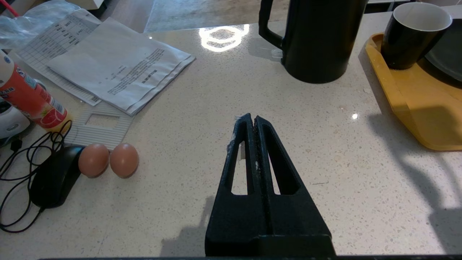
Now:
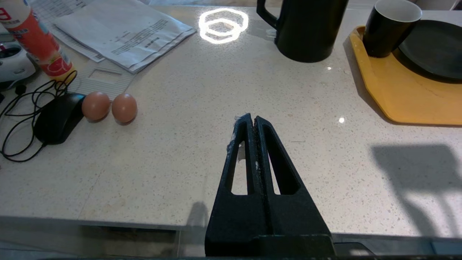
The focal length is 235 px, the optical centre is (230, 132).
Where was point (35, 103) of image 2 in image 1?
[31, 161]
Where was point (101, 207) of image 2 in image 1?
out of view
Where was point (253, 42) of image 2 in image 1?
[257, 64]
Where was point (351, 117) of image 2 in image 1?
[379, 147]
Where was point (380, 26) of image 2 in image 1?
[401, 35]
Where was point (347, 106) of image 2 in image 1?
[373, 133]
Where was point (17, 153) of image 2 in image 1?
[14, 222]
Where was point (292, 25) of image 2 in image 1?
[300, 47]
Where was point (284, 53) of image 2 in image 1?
[294, 75]
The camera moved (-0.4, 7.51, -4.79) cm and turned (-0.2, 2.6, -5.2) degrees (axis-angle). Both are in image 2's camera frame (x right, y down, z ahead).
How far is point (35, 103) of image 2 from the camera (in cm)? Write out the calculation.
Match in image 1: (31, 161)
Lens distortion: small
Corrected for the turn = (31, 161) rotated by (0.2, -2.6, 5.2) degrees = (10, 142)
Shift in y = 142 − 103 = 39 px
Pixels from centre = 142 − 132 = 10 px
Depth = (focal length × move down − pixels from centre × move ahead) ÷ shift = (235 × 7.51 − 10 × (-4.79)) ÷ 39 = (1764.85 − (-47.9)) ÷ 39 = 1812.75 ÷ 39 = 46.5 cm
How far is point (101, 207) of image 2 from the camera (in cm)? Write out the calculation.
Match in image 1: out of view, so can't triangulate
Depth by eye ≈ 36.5 cm
